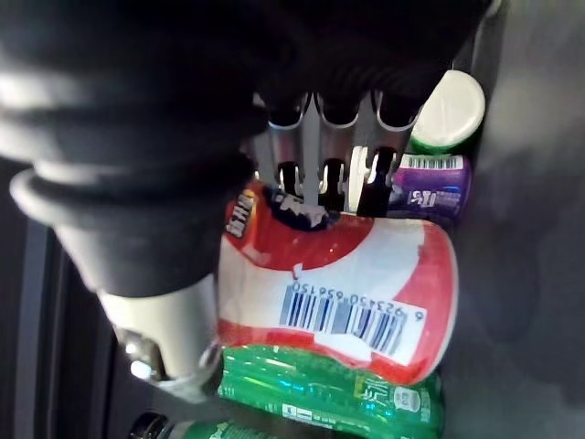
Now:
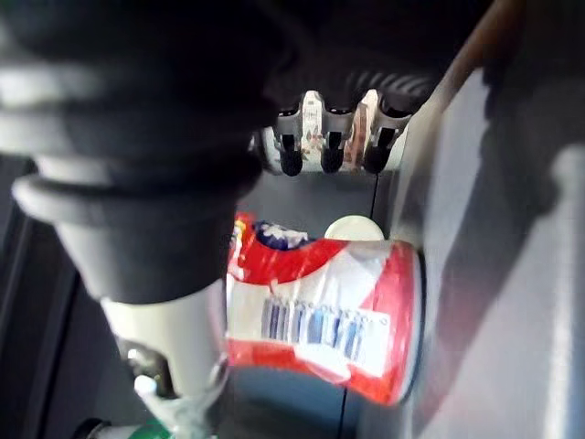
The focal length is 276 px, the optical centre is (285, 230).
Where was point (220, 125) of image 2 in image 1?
on the gripper
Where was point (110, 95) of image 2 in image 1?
on the gripper
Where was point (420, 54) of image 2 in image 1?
on the gripper
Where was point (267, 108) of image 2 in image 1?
on the gripper
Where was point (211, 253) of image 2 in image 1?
on the gripper
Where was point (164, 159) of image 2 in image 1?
on the gripper
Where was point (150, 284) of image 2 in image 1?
on the gripper
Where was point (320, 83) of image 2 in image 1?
on the gripper
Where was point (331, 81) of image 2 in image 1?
on the gripper
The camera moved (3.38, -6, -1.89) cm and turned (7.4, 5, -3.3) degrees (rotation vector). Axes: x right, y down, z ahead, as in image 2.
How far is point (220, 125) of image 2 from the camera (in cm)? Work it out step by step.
In image 1: it moves with the camera, so can't triangulate
Depth ≈ 5.0 cm
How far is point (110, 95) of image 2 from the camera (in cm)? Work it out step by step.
In image 1: it moves with the camera, so can't triangulate
Depth ≈ 4.1 cm
